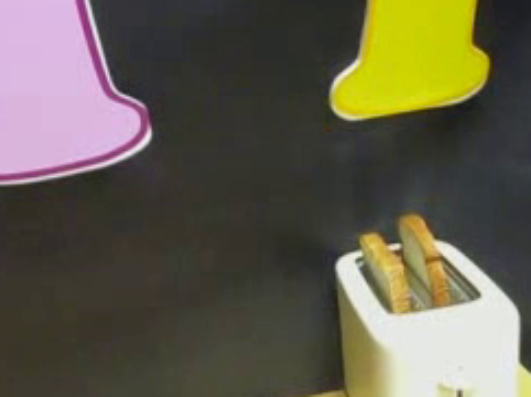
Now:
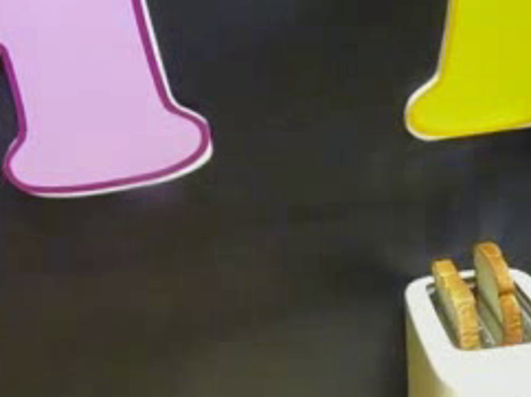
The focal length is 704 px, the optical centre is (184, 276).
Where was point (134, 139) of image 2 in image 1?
[77, 126]
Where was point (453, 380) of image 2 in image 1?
[388, 342]
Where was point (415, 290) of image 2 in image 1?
[346, 264]
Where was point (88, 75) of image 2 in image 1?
[33, 67]
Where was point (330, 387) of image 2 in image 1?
[270, 359]
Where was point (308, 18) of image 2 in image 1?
[238, 9]
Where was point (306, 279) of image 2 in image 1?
[240, 257]
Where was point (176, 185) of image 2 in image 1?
[117, 169]
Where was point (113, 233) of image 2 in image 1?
[57, 219]
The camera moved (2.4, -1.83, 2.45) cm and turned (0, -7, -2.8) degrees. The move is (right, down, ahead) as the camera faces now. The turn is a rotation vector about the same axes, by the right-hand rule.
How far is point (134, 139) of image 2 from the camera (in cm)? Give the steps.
In image 1: (77, 126)
Lens distortion: too large to triangulate
Depth by eye ~ 49.3 cm
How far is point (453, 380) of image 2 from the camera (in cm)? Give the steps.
In image 1: (388, 342)
Lens distortion: too large to triangulate
Depth by eye ~ 47.1 cm
